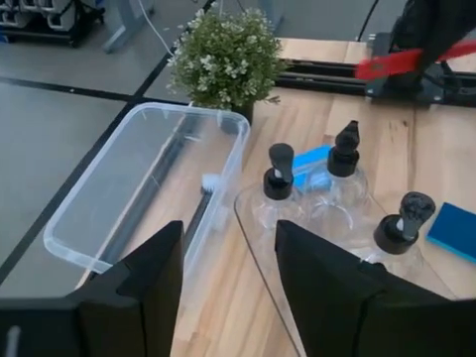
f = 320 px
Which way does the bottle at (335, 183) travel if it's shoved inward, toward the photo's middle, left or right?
left
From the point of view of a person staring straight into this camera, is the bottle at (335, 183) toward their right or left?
left
